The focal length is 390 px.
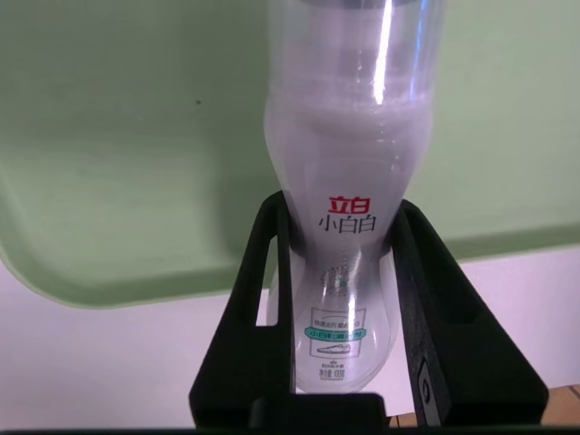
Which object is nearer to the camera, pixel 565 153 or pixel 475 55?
pixel 475 55

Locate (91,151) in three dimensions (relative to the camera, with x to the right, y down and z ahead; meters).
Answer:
(-0.079, -0.026, 0.159)

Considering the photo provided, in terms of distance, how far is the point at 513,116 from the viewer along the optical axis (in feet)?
0.565

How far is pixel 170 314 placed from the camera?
204 millimetres

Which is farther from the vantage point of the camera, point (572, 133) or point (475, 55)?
point (572, 133)

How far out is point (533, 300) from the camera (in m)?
0.232

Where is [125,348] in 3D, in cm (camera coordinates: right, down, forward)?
(-8.8, 7.0, 21.1)

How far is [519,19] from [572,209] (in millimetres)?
108

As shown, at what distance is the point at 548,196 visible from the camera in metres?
0.195

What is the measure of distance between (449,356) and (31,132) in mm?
165

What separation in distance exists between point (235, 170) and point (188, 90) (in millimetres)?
37

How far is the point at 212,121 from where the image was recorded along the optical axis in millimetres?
159

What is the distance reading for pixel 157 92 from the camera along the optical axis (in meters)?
0.151

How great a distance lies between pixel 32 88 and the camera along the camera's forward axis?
0.479ft

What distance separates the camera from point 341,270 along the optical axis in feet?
0.495

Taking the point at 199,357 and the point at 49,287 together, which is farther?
the point at 199,357

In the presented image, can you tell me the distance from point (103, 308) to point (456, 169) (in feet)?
0.590
